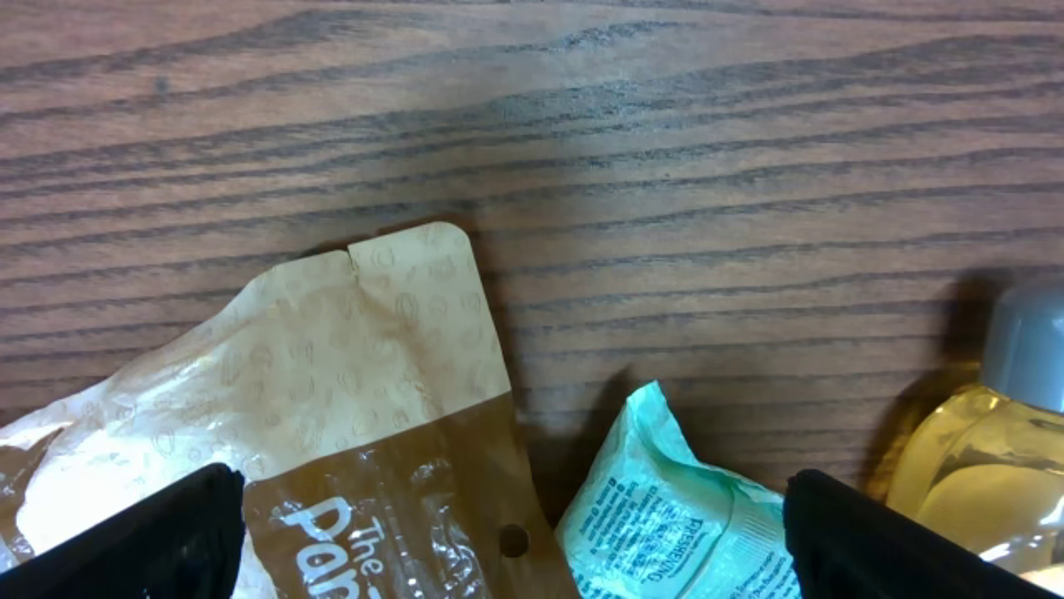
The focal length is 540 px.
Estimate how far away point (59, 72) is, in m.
0.132
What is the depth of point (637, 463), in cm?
12.3
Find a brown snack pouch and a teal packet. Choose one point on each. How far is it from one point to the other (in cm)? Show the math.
Brown snack pouch: at (334, 388), depth ≈ 11.5 cm
Teal packet: at (670, 529), depth ≈ 12.1 cm
Offset across the image ≈ 8.1 cm
Depth offset = 12.1 - 11.5 = 0.6 cm
Straight-line distance = sqrt(offset across the image^2 + depth offset^2) = sqrt(8.1^2 + 0.6^2) = 8.1 cm
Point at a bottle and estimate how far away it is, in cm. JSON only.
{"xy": [976, 485], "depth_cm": 12.3}
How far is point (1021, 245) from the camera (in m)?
0.141
